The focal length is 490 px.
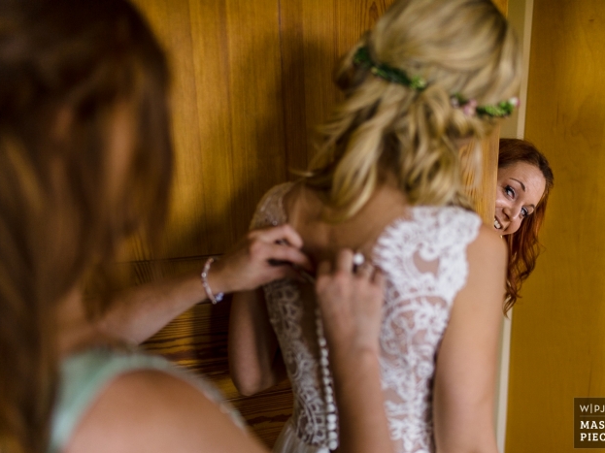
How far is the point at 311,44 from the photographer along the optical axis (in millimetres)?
1013

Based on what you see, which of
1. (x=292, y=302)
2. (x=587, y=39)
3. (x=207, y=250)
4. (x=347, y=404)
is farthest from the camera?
(x=587, y=39)

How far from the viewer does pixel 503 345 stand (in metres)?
2.24

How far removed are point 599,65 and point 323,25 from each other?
114cm

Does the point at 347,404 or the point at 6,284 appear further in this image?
the point at 347,404

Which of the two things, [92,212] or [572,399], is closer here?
[92,212]

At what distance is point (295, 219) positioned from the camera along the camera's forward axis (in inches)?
32.5

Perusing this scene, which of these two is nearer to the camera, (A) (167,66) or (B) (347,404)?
(A) (167,66)

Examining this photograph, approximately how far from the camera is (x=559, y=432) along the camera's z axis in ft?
6.62

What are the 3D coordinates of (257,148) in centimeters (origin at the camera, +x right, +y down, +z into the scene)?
(-9, -16, 104)

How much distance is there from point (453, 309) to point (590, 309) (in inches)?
53.9

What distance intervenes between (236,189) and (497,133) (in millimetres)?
630

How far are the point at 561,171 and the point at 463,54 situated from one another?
4.63 feet

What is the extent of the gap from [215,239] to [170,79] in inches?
23.8

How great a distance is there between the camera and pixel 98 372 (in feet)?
1.43

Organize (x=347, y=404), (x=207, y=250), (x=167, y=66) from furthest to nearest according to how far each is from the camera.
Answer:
(x=207, y=250), (x=347, y=404), (x=167, y=66)

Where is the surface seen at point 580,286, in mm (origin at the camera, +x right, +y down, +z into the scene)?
(1046, 227, 1838)

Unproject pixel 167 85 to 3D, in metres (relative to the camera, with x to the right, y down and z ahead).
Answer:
(-0.13, -0.14, 0.48)

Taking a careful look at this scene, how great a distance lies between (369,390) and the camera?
0.69m

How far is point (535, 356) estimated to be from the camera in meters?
2.09

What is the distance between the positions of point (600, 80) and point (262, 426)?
153 cm

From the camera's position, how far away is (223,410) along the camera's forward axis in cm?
51

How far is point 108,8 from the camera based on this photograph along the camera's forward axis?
1.47 ft
